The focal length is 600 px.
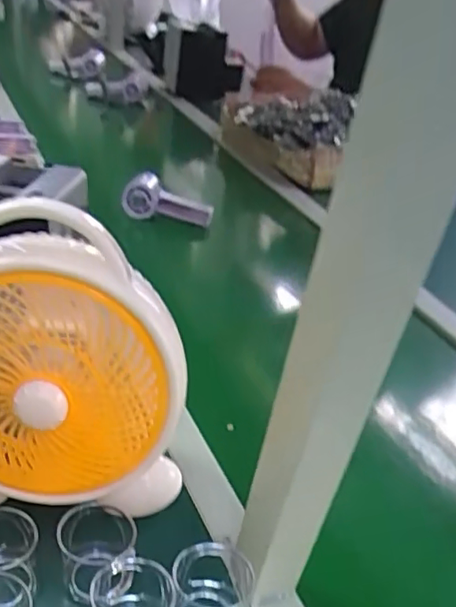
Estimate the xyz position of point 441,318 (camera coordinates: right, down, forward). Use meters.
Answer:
(0.252, 0.031, 0.797)

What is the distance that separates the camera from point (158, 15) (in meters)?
2.674

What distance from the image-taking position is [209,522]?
20.56 inches

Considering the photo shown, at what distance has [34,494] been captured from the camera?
0.474 metres

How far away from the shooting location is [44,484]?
473mm

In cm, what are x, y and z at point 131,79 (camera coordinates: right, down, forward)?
(-28.4, -57.1, 184.9)

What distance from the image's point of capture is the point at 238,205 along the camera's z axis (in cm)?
165.6

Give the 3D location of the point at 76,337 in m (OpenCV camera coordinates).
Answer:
(-0.130, 0.032, 0.508)

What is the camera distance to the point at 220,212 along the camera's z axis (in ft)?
5.866

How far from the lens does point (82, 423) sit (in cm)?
45.1

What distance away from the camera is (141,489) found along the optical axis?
0.490m

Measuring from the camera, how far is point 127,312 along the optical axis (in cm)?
43.0
